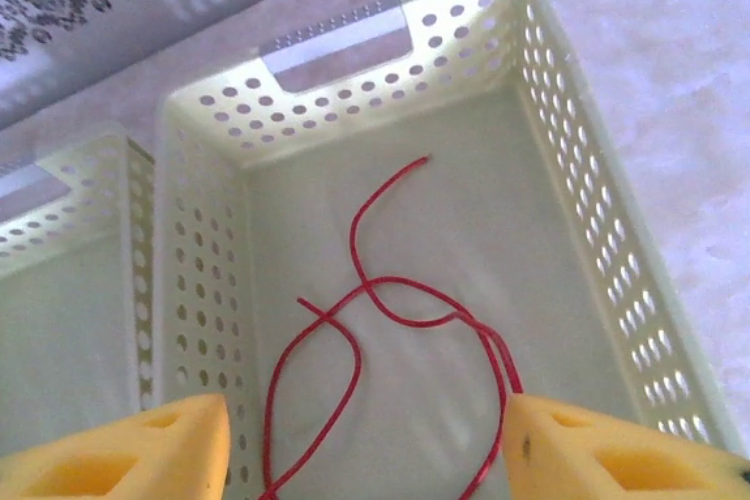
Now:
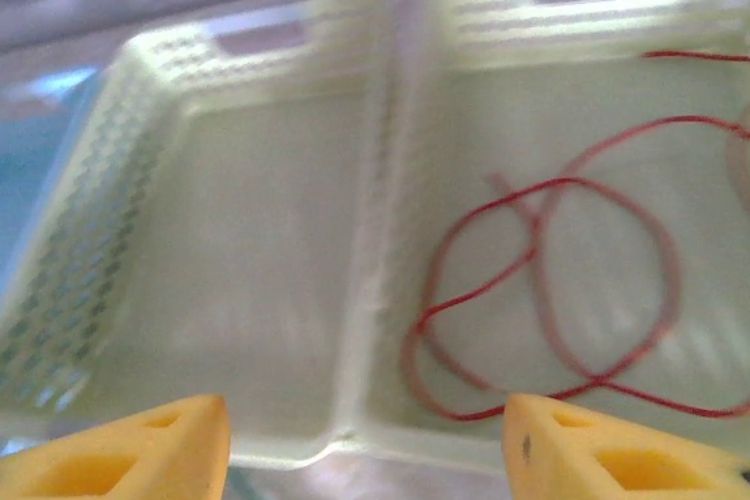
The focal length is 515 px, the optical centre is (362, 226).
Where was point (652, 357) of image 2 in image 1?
[499, 469]
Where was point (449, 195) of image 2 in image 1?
[266, 326]
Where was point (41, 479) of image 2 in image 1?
on the gripper
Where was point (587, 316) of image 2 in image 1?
[429, 440]
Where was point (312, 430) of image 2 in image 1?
out of view
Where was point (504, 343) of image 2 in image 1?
[354, 494]
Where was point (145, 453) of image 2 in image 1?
on the gripper
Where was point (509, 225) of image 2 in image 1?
[332, 348]
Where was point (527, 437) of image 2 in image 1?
on the gripper
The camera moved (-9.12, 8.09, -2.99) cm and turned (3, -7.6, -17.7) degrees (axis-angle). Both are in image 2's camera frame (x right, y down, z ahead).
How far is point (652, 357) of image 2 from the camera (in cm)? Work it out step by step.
In image 1: (499, 469)
Lens distortion: small
Corrected for the turn = (499, 469) rotated by (-3, 7.6, 17.7) degrees = (487, 555)
Shift in y = 555 - 357 = 198 px
Pixels from centre = 555 - 226 = 329 px
Depth = (focal length · move down - pixels from centre · move ahead) / shift = (515 · 8.09 - 329 · (-2.99)) / 198 = (4166.35 - (-983.71)) / 198 = 5150.06 / 198 = 26.0 cm
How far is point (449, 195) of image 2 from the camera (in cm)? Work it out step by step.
In image 1: (266, 326)
Lens distortion: small
Corrected for the turn = (266, 326) rotated by (-3, 7.6, 17.7) degrees = (304, 328)
Shift in x = 304 - 449 = -145 px
Pixels from centre = 304 - 362 = -58 px
Depth = (focal length · move right - pixels from centre · move ahead) / shift = (515 · (-9.12) - (-58) · (-2.99)) / (-145) = (-4696.8 - 173.42) / (-145) = -4870.22 / (-145) = 33.6 cm
